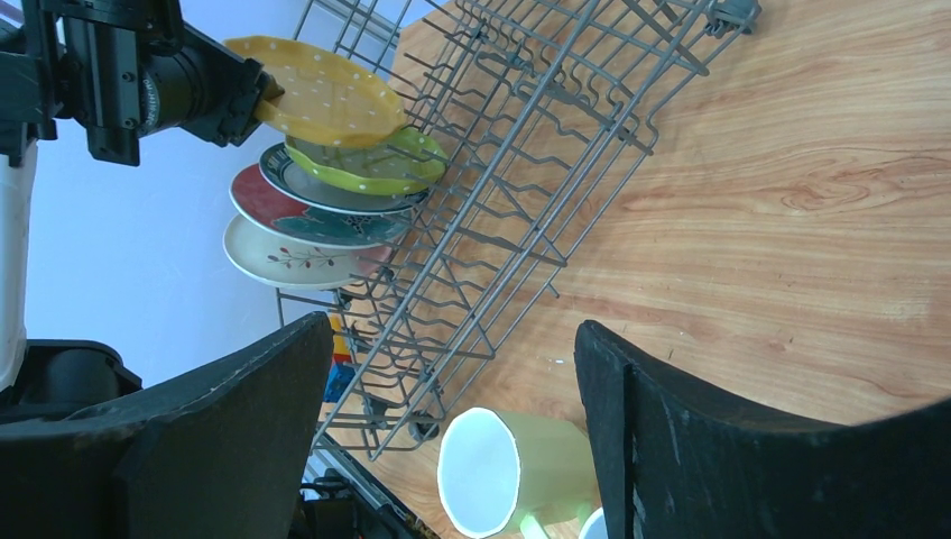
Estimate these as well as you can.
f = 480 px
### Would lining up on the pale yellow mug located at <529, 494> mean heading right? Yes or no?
yes

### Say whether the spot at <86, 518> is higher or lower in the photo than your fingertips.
lower

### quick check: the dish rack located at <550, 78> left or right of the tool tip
right

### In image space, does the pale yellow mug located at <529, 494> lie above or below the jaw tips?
below

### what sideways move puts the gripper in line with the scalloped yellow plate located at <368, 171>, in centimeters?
10.7 cm left

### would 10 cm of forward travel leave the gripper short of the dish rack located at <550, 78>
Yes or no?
yes

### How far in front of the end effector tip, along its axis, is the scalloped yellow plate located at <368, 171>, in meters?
0.334 m

